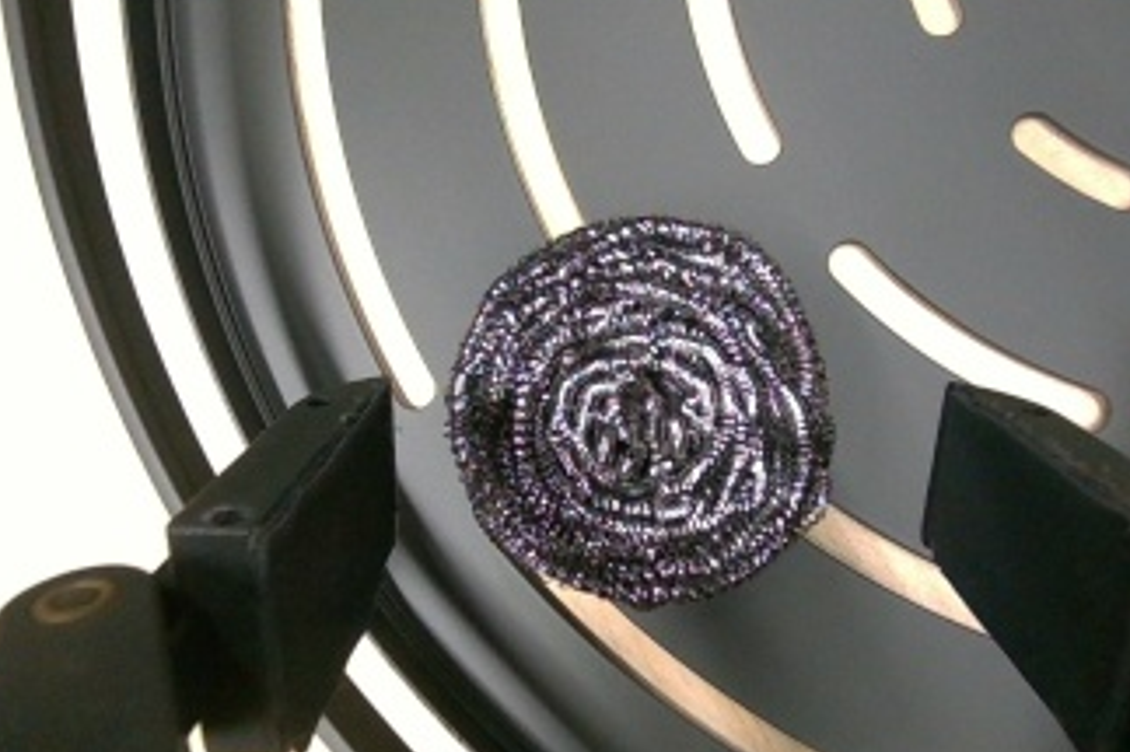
**Question:** Width of the metal scrubber greater than 3 inches?
**Answer:** Nope

**Question:** Which has the larger distance to the camera, the black tray or the metal scrubber?
**Answer:** The black tray

**Question:** Taking depth into account, what's the distance between the metal scrubber near (x=641, y=431) and the black tray near (x=1068, y=159)? Answer in inches. Roughly is fine.
**Answer:** Around 4 inches

